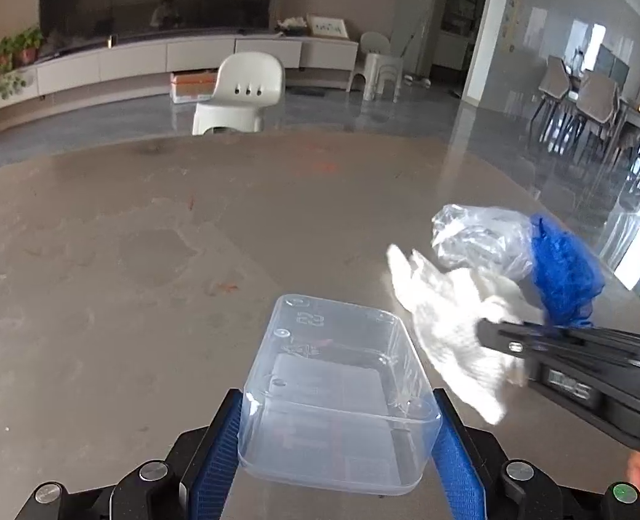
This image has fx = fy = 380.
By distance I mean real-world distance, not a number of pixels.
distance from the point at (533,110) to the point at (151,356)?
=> 4.569 m
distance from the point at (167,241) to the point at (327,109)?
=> 2.222 m
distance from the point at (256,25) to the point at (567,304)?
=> 2.665 m
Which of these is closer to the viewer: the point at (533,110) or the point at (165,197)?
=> the point at (165,197)
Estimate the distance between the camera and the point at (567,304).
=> 0.256 m
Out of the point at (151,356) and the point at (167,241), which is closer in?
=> the point at (151,356)
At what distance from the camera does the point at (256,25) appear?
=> 2.234 m
